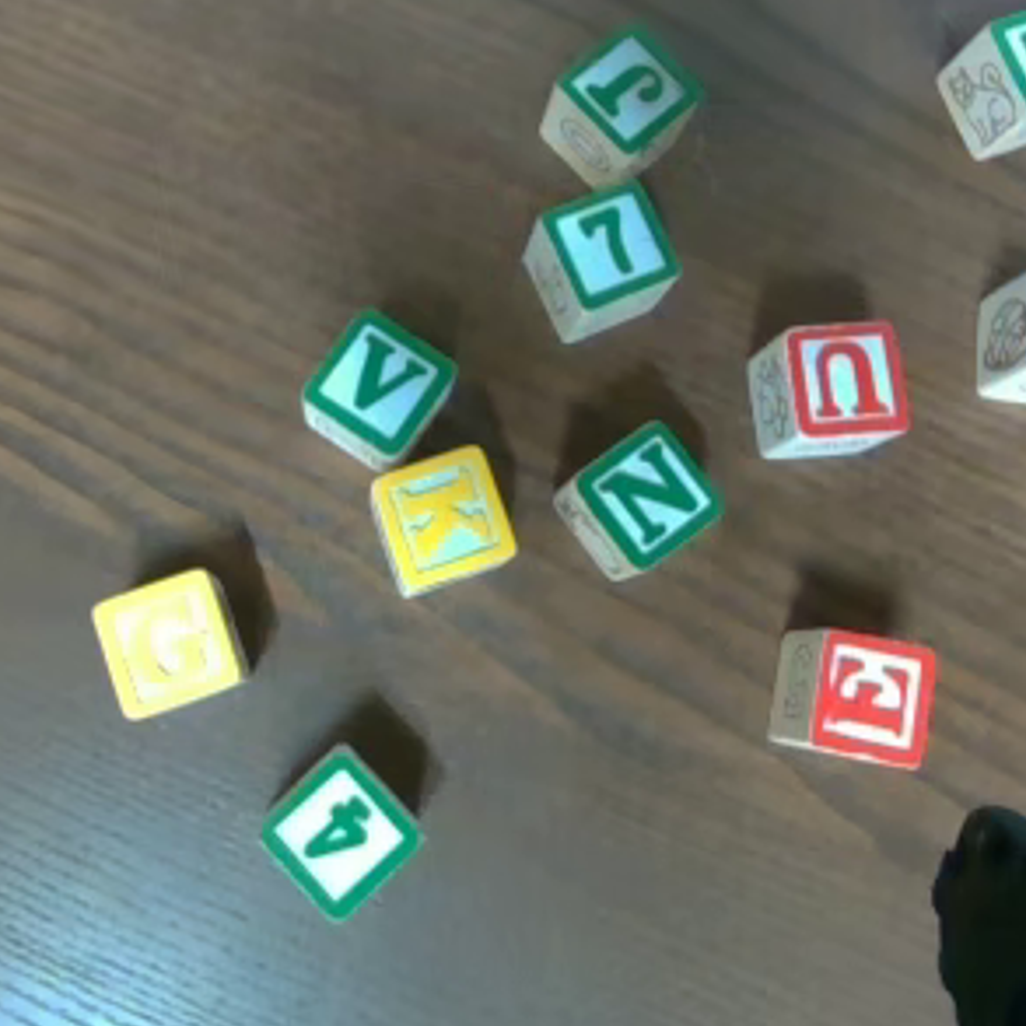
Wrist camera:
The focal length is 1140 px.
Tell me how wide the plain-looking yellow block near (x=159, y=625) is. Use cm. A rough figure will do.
3 cm
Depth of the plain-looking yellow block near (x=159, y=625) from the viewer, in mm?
282 mm
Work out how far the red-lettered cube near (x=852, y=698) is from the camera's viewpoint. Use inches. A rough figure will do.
11 in
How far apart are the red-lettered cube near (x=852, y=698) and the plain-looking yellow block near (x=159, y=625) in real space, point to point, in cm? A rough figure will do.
17 cm
